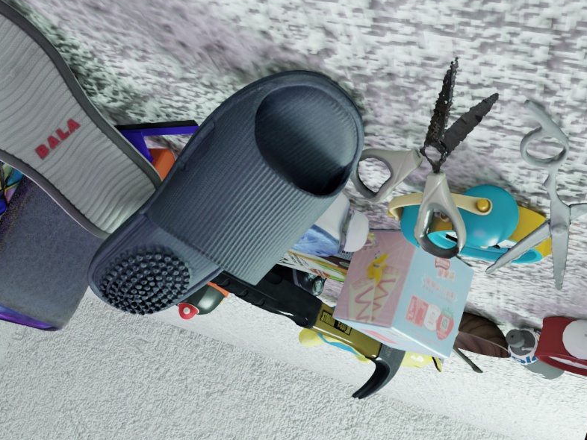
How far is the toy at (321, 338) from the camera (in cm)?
101.6
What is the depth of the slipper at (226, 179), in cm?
46.5
